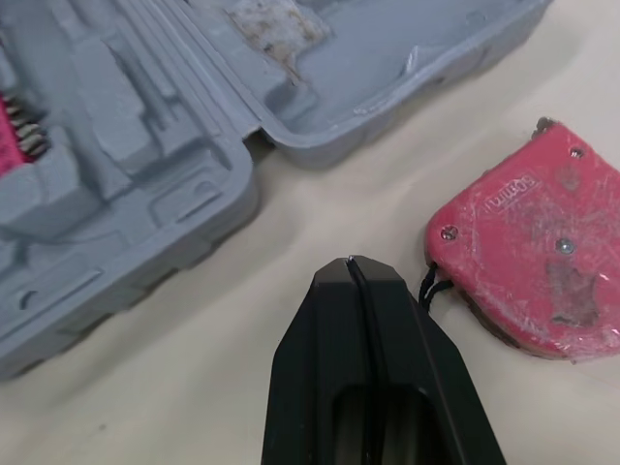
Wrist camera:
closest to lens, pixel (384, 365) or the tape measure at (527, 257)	Pixel (384, 365).
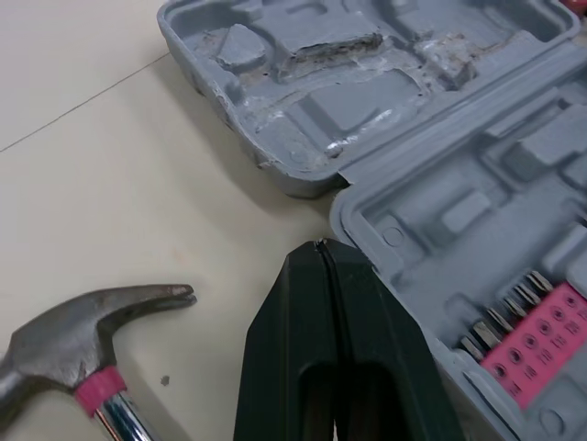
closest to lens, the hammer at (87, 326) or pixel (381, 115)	The hammer at (87, 326).
